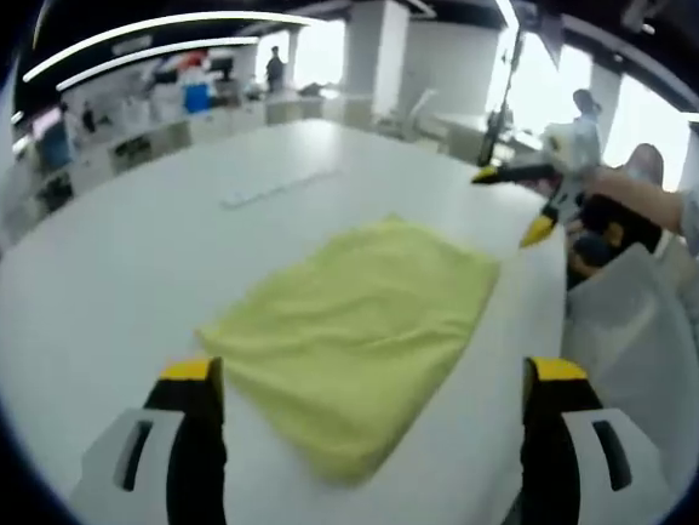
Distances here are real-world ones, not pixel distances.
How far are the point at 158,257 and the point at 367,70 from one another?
4614mm

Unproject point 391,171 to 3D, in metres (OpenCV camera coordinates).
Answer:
(0.108, -0.236, 0.636)

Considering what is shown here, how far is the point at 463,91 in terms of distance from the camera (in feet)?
12.258

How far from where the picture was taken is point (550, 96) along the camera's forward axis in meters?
2.462

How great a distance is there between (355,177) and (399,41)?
4.640m

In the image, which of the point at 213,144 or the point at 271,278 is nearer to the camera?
the point at 271,278

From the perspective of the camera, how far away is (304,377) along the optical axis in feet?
0.699

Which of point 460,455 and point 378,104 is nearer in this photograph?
point 460,455

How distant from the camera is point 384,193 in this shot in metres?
0.531

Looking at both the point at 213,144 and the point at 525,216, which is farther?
the point at 213,144

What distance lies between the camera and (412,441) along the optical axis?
0.174 meters

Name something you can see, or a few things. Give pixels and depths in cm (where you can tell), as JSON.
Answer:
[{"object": "counter", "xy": [118, 284]}, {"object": "folded yellow garment", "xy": [360, 332], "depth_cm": 26.2}]

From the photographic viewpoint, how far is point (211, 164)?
24.78 inches

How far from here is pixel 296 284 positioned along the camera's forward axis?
1.013 ft

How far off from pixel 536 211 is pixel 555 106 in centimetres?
403.6

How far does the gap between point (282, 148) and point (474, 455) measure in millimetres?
853

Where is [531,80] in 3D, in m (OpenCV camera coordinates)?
(2.827, -2.888, 2.540)

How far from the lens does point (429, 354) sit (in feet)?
0.798
